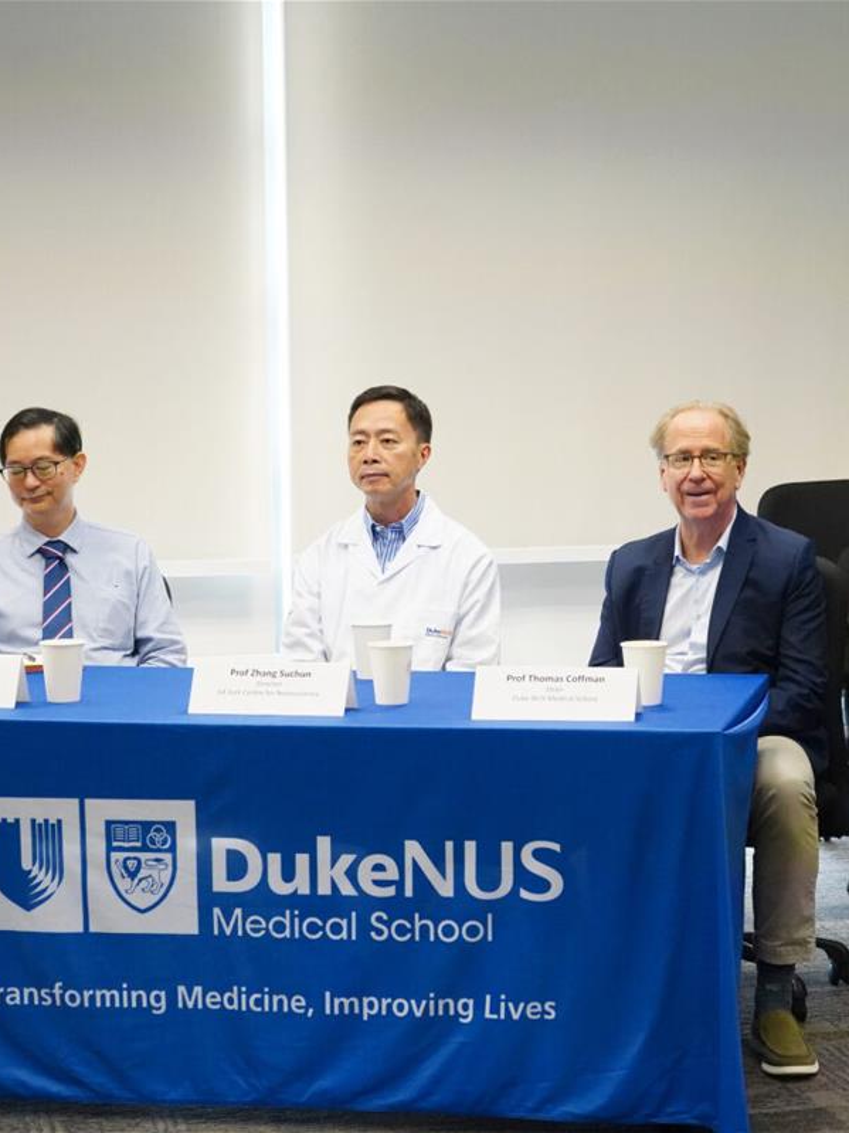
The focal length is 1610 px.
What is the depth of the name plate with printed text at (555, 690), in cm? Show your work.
Opposite edges: (473, 694), (640, 696)
Physical size ≈ 26.8 cm
Size in the image = sqrt((640 - 473)^2 + (696 - 694)^2) = 167 px
Distance = focal length * physical size / size in the image = 1610 * 26.8 / 167 = 258.4 cm
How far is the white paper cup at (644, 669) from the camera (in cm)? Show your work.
Opposite edges: (644, 640), (644, 708)
Physical size ≈ 11.4 cm
Size in the image = 708 - 640 = 68 px
Distance = focal length * physical size / size in the image = 1610 * 11.4 / 68 = 269.9 cm
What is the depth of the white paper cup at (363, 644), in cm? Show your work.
Opposite edges: (369, 623), (369, 677)
Physical size ≈ 9.8 cm
Size in the image = 677 - 623 = 54 px
Distance = focal length * physical size / size in the image = 1610 * 9.8 / 54 = 292.2 cm
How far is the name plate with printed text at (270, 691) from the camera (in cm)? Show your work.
Opposite edges: (190, 685), (354, 688)
Physical size ≈ 27.2 cm
Size in the image = sqrt((354 - 190)^2 + (688 - 685)^2) = 164 px
Distance = focal length * physical size / size in the image = 1610 * 27.2 / 164 = 267.0 cm
